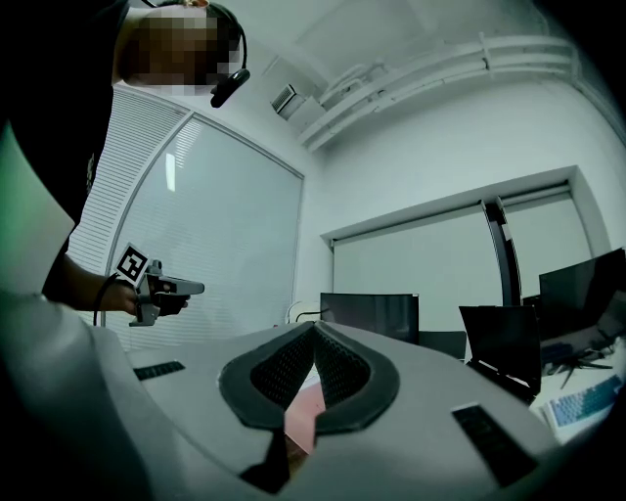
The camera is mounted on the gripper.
**Question:** How far does the spot at (228, 262) lie from the point of view of this shot?
**Answer:** about 829 millimeters

**Question:** Would the spot at (449, 243) be more than 300 millimeters from the camera in this shot? Reply YES or NO.
**Answer:** YES

**Question:** Please identify which of the spot at (299, 256) and the spot at (327, 262) is nearest the camera.
**Answer:** the spot at (299, 256)

**Question:** Quick one: depth of the spot at (424, 189)?
**Answer:** about 839 millimeters

**Question:** Is the separation between the spot at (438, 266) and the camera under 500 millimeters? Reply YES or NO.
**Answer:** NO

